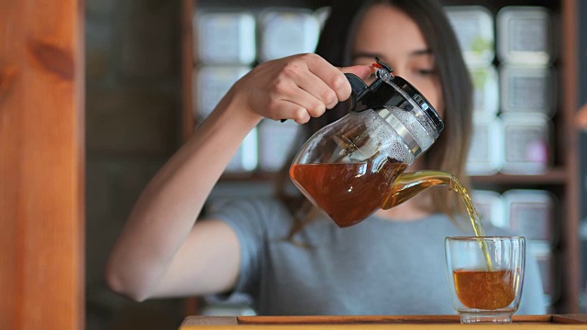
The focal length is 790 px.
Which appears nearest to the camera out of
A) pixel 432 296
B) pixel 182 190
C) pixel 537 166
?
pixel 182 190

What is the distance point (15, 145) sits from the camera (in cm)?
64

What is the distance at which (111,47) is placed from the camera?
2.53 metres

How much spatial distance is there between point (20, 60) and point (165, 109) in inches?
74.7

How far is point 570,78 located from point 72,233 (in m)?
1.79

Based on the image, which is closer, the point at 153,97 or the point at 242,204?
the point at 242,204

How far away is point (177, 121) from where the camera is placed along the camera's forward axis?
2.54 m

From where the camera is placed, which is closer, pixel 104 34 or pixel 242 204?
pixel 242 204

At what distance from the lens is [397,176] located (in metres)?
0.91

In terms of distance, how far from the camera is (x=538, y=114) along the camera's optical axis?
2.18m

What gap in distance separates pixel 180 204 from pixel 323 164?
12.1 inches

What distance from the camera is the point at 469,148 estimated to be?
1.59 metres

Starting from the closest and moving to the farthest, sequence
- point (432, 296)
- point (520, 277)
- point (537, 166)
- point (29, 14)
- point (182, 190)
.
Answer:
1. point (29, 14)
2. point (520, 277)
3. point (182, 190)
4. point (432, 296)
5. point (537, 166)

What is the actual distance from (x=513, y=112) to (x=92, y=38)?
1.33m

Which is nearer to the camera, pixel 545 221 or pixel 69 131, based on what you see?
pixel 69 131

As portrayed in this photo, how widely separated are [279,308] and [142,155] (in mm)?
1110

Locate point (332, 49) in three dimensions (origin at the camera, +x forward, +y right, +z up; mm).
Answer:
(1548, 77, 226)

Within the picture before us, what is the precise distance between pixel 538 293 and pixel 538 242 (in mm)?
685

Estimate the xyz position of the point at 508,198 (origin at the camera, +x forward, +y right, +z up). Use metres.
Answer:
(2.19, 0.60, -0.09)

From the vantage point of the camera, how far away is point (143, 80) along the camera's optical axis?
253 centimetres

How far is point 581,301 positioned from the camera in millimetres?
2246

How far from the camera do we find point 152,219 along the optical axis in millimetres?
1152

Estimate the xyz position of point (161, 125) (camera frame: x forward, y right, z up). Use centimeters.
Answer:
(253, -42, 13)
